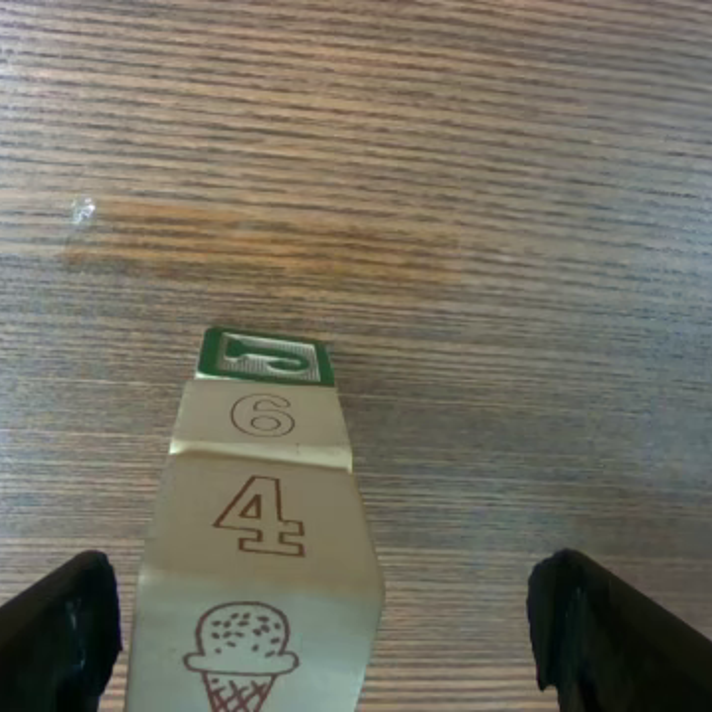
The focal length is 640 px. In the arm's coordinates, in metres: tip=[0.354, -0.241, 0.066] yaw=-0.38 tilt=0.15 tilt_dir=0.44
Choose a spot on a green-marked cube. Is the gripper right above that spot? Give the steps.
Green-marked cube: at (266, 356)
Where the gripper would land: (330, 585)
Offset right in the picture ≈ -0.009 m
Offset up in the picture ≈ 0.015 m
Picture right, in the arm's axes = (cos(yaw), sin(yaw)) = (cos(-0.38), sin(-0.38)) = (0.929, -0.371)
Picture up, in the arm's axes = (-sin(yaw), cos(yaw)) = (0.371, 0.929)
Move = offset right × picture right + offset up × picture up = -0.009 × (0.929, -0.371) + 0.015 × (0.371, 0.929) = (-0.003, 0.017) m
New position = tip + move = (0.354, -0.241) + (-0.003, 0.017) = (0.351, -0.224) m
Distance to move = √((-0.003)² + 0.017²) = 0.017 m
Lined up (within 0.02 m)? 0.017 < 0.02, so yes
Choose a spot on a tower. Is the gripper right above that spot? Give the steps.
Tower: at (266, 517)
Where the gripper would land: (330, 585)
Offset right in the picture ≈ -0.009 m
Offset up in the picture ≈ 0.012 m
Picture right, in the arm's axes = (cos(yaw), sin(yaw)) = (cos(-0.38), sin(-0.38)) = (0.929, -0.371)
Picture up, in the arm's axes = (-sin(yaw), cos(yaw)) = (0.371, 0.929)
Move = offset right × picture right + offset up × picture up = -0.009 × (0.929, -0.371) + 0.012 × (0.371, 0.929) = (-0.004, 0.014) m
New position = tip + move = (0.354, -0.241) + (-0.004, 0.014) = (0.350, -0.227) m
Distance to move = √((-0.004)² + 0.014²) = 0.015 m
Lined up (within 0.02 m)? 0.015 < 0.02, so yes
